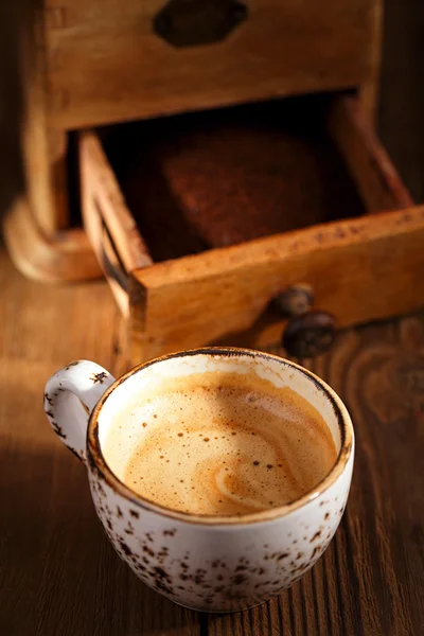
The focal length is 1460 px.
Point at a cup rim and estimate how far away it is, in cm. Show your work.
Location: (221, 520)
Endpoints: (87, 451), (352, 440)
Size in pixels = sqrt((352 - 87)^2 + (451 - 440)^2) = 265 px
True size ≈ 7.8 cm
Distance from the camera = focal length * true size / size in pixels = 1460 * 7.8 / 265 = 43.0 cm
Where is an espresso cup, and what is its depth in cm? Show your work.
Location: (189, 536)
Endpoints: (49, 380), (312, 564)
Size in pixels = sqrt((312 - 49)^2 + (564 - 380)^2) = 321 px
True size ≈ 9.4 cm
Distance from the camera = focal length * true size / size in pixels = 1460 * 9.4 / 321 = 42.8 cm
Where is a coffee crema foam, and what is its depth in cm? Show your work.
Location: (219, 444)
Endpoints: (103, 448), (334, 444)
Size in pixels = sqrt((334 - 103)^2 + (448 - 444)^2) = 231 px
True size ≈ 7.4 cm
Distance from the camera = focal length * true size / size in pixels = 1460 * 7.4 / 231 = 46.8 cm
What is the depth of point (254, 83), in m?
0.62
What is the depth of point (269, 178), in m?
0.61
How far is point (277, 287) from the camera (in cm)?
55.4
